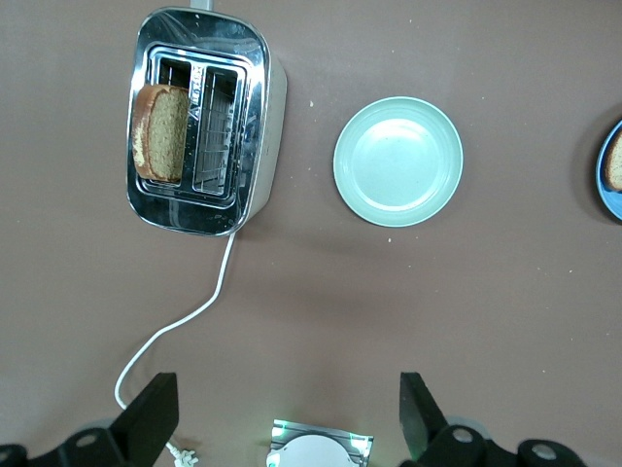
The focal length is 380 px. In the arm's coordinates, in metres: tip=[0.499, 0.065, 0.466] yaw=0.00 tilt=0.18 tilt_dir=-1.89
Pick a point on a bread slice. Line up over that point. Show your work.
Bread slice: pixel (160, 104)
Spot straight below the gripper: (324, 200)
Offset right in the image ≈ -0.165 m
Offset up in the image ≈ 0.138 m
Image right, in the arm's axes = (cos(yaw), sin(yaw)) = (cos(0.00), sin(0.00)) = (1.000, 0.000)
Image up, in the arm's axes = (-sin(yaw), cos(yaw)) = (0.000, 1.000)
Move = offset right · image right + offset up · image up = -0.165 · (1.000, 0.000) + 0.138 · (0.000, 1.000) = (-0.165, 0.138) m
Target = tip + move = (0.499, 0.065) + (-0.165, 0.138) = (0.334, 0.203) m
Distance to move = √((-0.165)² + 0.138²) = 0.215 m
Lined up before moving (within 0.02 m)? 0.215 ≥ 0.02, so no
